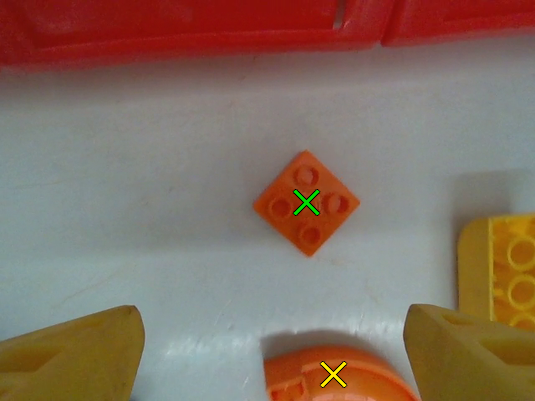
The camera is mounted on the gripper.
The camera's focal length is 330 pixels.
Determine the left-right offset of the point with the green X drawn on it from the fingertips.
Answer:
13 mm right
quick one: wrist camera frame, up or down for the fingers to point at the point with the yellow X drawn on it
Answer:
down
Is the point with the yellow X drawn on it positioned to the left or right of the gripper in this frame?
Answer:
right
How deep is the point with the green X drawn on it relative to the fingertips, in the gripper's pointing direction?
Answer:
47 mm
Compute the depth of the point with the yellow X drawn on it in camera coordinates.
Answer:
136 mm
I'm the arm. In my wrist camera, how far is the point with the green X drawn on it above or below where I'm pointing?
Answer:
15 mm up
